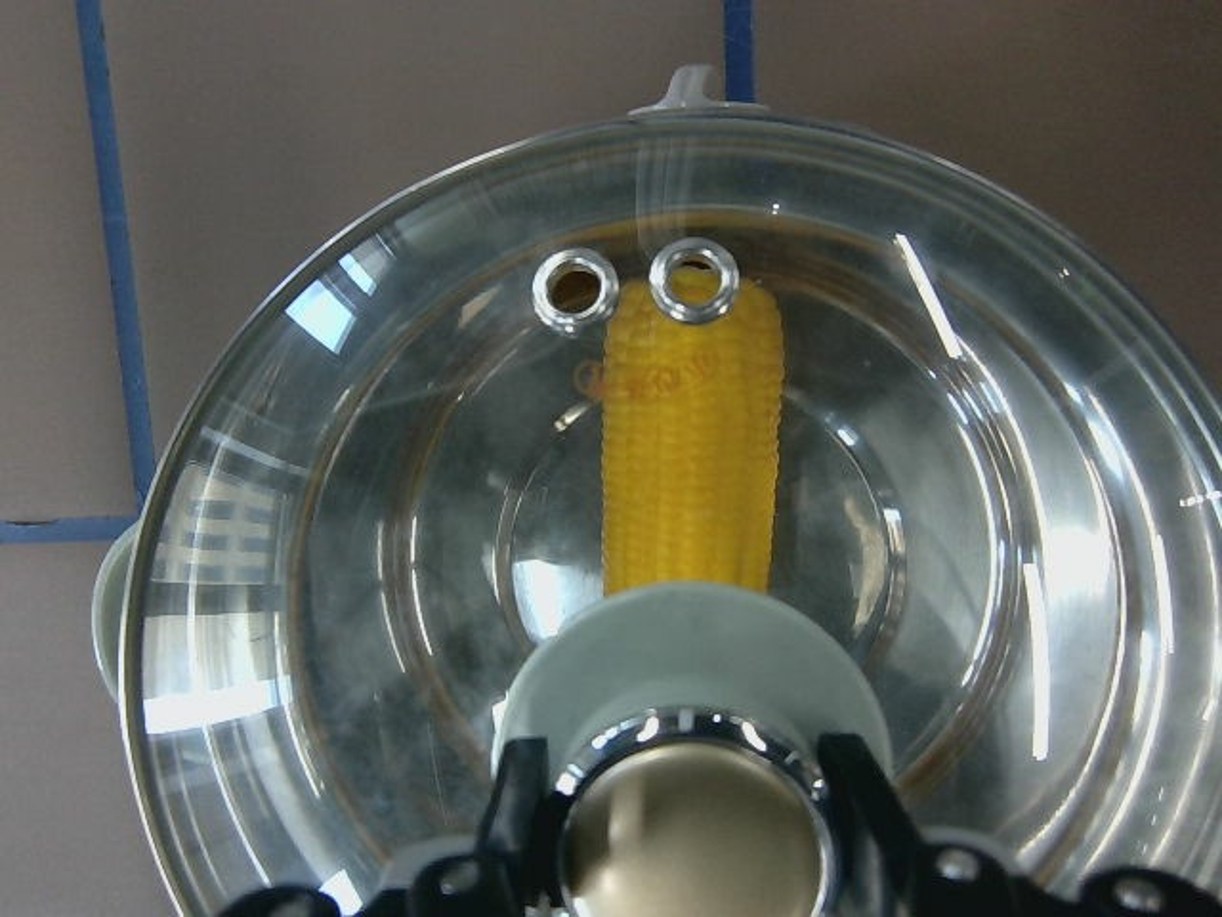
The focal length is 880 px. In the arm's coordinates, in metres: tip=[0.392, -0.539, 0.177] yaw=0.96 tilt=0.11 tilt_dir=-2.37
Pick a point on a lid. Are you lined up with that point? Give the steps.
Lid: pixel (371, 530)
Going straight down, the gripper lands at: (682, 784)
Error right in the image ≈ -0.088 m
Error up in the image ≈ 0.035 m
Image right, in the arm's axes = (cos(yaw), sin(yaw)) = (cos(0.96), sin(0.96)) = (0.574, 0.819)
Image up, in the arm's axes = (-sin(yaw), cos(yaw)) = (-0.819, 0.574)
Move = error right × image right + error up × image up = -0.088 × (0.574, 0.819) + 0.035 × (-0.819, 0.574) = (-0.079, -0.052) m
Target = tip + move = (0.392, -0.539) + (-0.079, -0.052) = (0.313, -0.591) m
Length of the move = √((-0.079)² + (-0.052)²) = 0.095 m
Lined up (within 0.02 m)? 0.095 ≥ 0.02, so no
